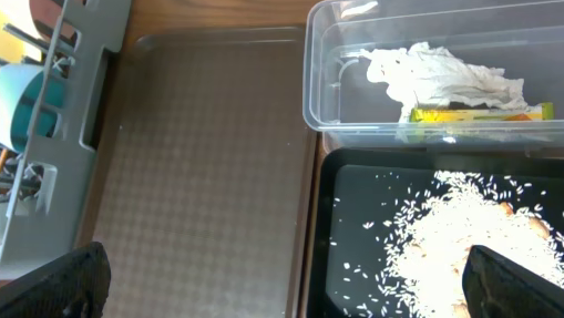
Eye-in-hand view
<question>The spot at (154, 131) is how far from the camera?
A) 0.482 m
B) 1.496 m
C) 1.025 m
D) 0.703 m</question>
<answer>A)</answer>
<question>How far does the camera sit from the spot at (217, 265)?
A) 1.380 m
B) 0.416 m
C) 0.228 m
D) 0.758 m</question>
<answer>B)</answer>
<question>Which lies at a shorter distance from the camera: the spot at (274, 96) or the spot at (463, 254)?
A) the spot at (274, 96)
B) the spot at (463, 254)</question>
<answer>B)</answer>
<question>What is the distance between the spot at (347, 283) and the spot at (182, 270), measured point to point?
A) 0.077 m
B) 0.049 m
C) 0.121 m
D) 0.191 m</question>
<answer>D)</answer>
<question>Depth to the spot at (182, 270), please.
A) 0.426 m
B) 0.224 m</question>
<answer>A)</answer>
